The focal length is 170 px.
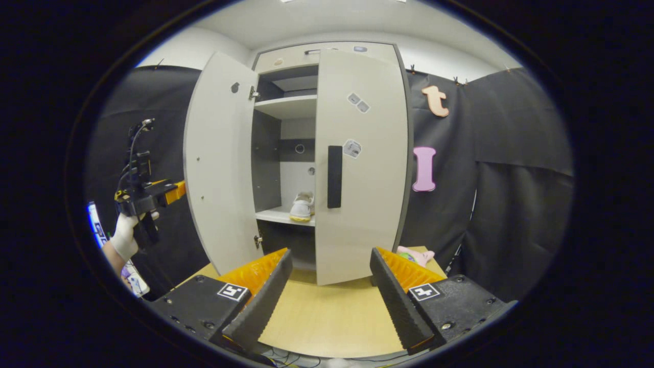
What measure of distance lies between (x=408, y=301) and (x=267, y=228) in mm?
646

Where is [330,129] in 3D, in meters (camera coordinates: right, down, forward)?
(0.005, -0.164, 0.377)

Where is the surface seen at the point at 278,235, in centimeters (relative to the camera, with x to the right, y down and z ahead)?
(-24.1, 25.7, 73.2)

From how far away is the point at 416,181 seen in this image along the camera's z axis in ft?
2.980

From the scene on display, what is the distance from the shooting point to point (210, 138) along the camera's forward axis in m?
0.304

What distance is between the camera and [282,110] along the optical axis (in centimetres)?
54.1

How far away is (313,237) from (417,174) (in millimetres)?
732

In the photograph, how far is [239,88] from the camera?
13.83 inches

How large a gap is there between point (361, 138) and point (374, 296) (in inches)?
25.08

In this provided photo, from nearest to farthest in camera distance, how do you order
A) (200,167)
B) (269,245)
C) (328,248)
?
(200,167), (328,248), (269,245)

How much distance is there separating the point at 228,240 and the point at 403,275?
0.460 m

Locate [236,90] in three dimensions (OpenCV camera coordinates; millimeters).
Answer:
(-271, -327, 340)

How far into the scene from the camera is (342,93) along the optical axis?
35.8 centimetres

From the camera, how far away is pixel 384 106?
370 millimetres

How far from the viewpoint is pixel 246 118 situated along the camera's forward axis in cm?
42.9

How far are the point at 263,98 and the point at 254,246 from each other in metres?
0.619

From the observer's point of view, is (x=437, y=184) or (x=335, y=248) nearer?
(x=335, y=248)

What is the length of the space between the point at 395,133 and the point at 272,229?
63.1cm

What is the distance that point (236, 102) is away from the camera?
36.3 cm

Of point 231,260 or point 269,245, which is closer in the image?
point 231,260

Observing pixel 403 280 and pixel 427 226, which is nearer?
pixel 403 280

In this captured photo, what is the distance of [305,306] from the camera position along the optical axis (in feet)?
1.432

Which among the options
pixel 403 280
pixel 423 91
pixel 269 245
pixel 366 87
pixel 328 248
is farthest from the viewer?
pixel 423 91
